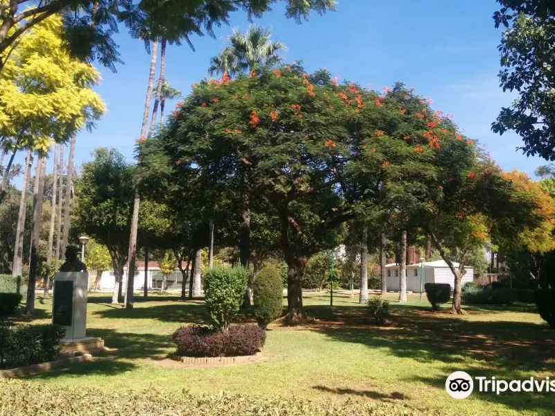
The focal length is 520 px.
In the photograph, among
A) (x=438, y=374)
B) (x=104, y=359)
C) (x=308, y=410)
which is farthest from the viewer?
(x=104, y=359)

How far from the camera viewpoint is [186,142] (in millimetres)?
17952

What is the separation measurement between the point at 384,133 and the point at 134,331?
1031cm

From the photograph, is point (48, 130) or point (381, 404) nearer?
point (381, 404)

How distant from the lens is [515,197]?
18.6 m

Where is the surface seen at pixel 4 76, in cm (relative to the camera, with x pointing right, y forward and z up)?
(-756, 1448, 364)

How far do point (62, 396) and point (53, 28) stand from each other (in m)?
12.8

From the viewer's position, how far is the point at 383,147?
1583cm

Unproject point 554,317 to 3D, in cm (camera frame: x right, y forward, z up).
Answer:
(946, 1741, -375)

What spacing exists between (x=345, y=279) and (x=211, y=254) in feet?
99.0

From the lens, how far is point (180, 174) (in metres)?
19.2

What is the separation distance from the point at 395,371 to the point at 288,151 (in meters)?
7.92

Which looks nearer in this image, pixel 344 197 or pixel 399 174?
pixel 399 174

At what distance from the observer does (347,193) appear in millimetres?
18494

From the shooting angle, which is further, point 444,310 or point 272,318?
point 444,310

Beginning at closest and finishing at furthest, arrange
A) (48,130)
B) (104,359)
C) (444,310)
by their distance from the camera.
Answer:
(104,359), (48,130), (444,310)

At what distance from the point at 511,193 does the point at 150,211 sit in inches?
853

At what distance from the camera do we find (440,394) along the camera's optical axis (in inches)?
308

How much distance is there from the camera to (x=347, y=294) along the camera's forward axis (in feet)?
161

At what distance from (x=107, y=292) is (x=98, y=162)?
3149cm

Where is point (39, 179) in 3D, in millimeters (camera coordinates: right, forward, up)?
(-11178, 24560, 1324)

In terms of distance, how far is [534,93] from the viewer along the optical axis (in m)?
12.4

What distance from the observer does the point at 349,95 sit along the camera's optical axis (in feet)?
59.4
